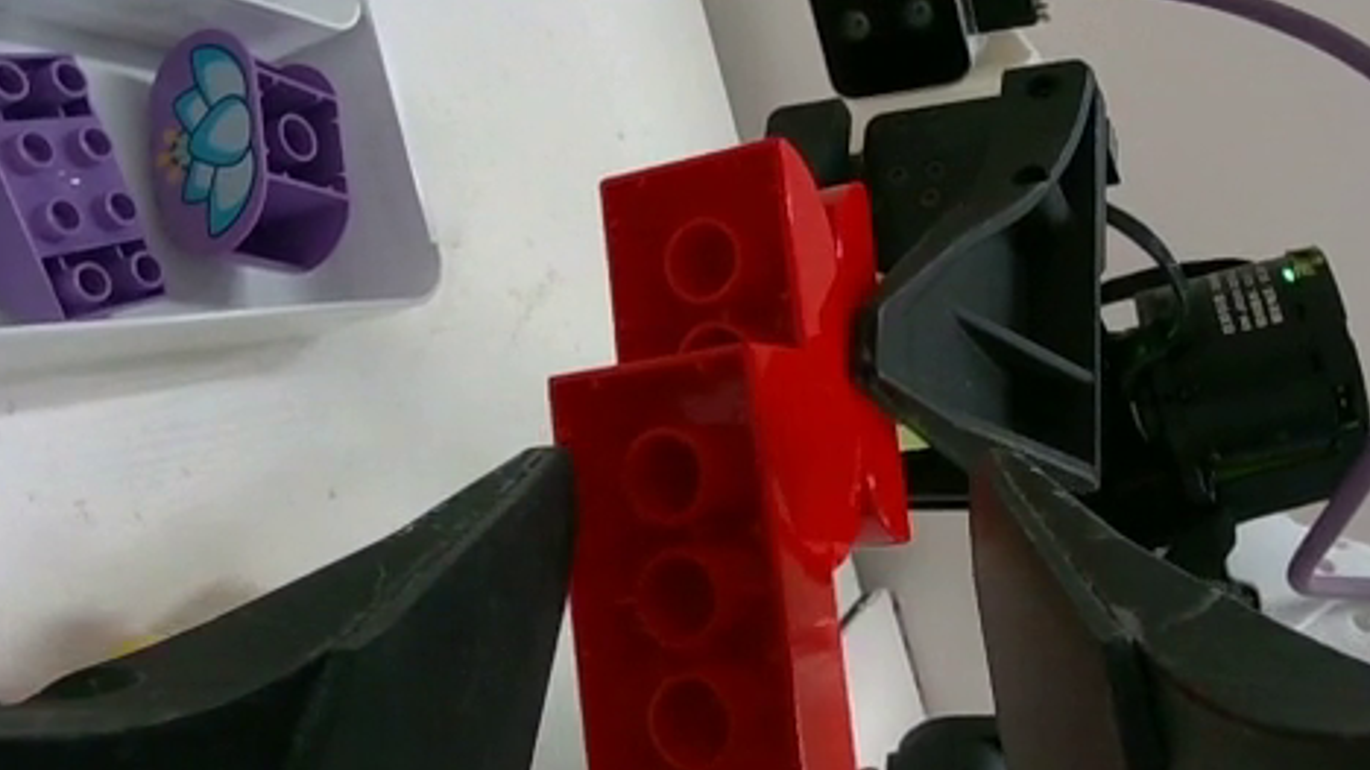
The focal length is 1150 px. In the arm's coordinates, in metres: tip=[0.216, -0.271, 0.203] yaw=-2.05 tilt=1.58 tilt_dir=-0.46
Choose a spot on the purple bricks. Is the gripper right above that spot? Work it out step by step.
Purple bricks: pixel (36, 188)
Spot straight below the gripper: (731, 486)
Offset right in the image: about -0.028 m
Offset up in the image: about 0.112 m
Image right, in the arm's axes = (cos(yaw), sin(yaw)) = (cos(-2.05), sin(-2.05)) = (-0.461, -0.887)
Image up, in the arm's axes = (-sin(yaw), cos(yaw)) = (0.887, -0.461)
Move = offset right * image right + offset up * image up = -0.028 * (-0.461, -0.887) + 0.112 * (0.887, -0.461) = (0.112, -0.027) m
Target = tip + move = (0.216, -0.271) + (0.112, -0.027) = (0.328, -0.298) m
Distance to move = sqrt(0.112^2 + (-0.027)^2) = 0.115 m
Lined up (within 0.02 m)? 0.115 >= 0.02, so no
